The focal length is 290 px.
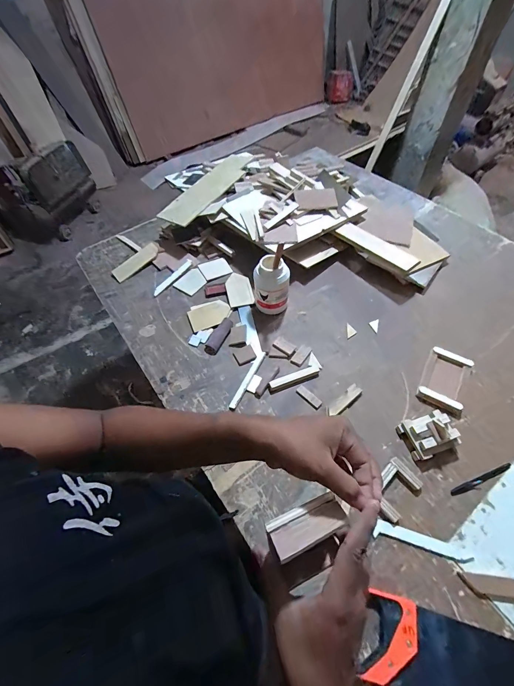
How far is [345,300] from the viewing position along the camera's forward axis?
87.0cm

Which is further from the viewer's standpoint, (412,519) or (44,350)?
(44,350)

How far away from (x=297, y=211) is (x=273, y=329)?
0.388m

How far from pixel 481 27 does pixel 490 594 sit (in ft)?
5.884

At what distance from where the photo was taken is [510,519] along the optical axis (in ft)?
1.845

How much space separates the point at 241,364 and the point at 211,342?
11.0cm

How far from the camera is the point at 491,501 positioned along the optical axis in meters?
0.582

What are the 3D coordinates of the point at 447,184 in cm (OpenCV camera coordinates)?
(119.9, -99.9, 184.3)

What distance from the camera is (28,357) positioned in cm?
174.8

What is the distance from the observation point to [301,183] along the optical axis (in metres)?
0.957

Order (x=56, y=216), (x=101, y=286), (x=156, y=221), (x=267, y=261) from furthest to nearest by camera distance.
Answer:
(x=56, y=216) > (x=156, y=221) > (x=101, y=286) > (x=267, y=261)

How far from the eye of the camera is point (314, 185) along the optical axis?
38.28 inches

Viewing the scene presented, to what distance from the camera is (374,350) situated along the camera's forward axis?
2.512 feet

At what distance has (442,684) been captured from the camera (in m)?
0.447

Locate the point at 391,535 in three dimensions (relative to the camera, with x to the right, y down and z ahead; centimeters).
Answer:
(25.4, 36.4, 55.5)

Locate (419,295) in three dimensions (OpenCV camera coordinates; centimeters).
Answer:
(48.2, -14.1, 86.8)

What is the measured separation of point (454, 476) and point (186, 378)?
636 millimetres

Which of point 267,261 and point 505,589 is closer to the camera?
point 505,589

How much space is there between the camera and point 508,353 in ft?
2.453

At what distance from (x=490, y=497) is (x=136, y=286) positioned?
105.7 centimetres

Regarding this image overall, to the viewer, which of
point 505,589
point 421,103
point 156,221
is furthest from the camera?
point 421,103

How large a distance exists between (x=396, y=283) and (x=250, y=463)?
66.1cm

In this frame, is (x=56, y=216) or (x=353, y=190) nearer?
(x=353, y=190)
